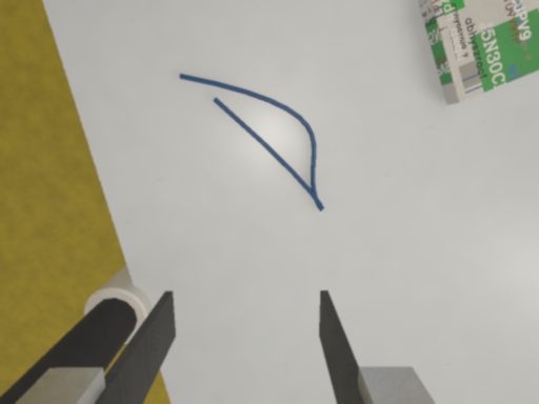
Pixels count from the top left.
How far up or down in the gripper frame must the TCP shift to be aligned with the box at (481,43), in cm? A rough figure will do. Write numbers in words.
Eighteen centimetres up.
Before approaching the point at (448,18), how far must I move horizontally and vertically to be lined up, in cm? A rough figure will do. Write numbers in words.
Twenty centimetres to the right / twenty-one centimetres up.
sideways + vertical offset from gripper axis to the point at (268,374)
I need it in cm. A rough figure will do. Write numbers in words.
One centimetre to the right / twenty-seven centimetres down.
what sideways move puts the gripper in line with the box, in cm? A rough figure will do. Write numbers in words.
Twenty-four centimetres to the right.
Relative to my gripper, is the point at (103,117) on the left or the right?
Left.
Is the point at (103,117) higher or lower than the gripper's aim point in the wrist camera, and by what distance, in cm? A rough figure will do. Write numbers in words.
Eleven centimetres up.
